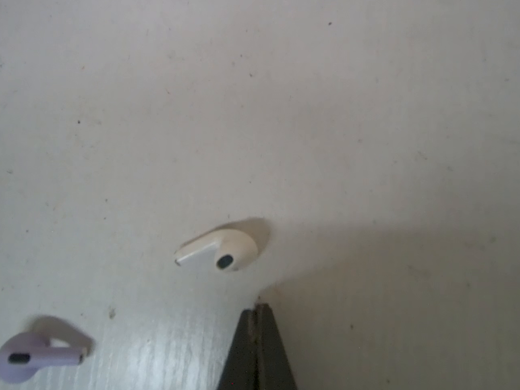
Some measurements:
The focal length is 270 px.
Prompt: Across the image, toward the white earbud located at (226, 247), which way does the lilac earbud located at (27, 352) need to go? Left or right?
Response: right

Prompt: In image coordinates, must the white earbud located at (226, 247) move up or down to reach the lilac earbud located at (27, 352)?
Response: down

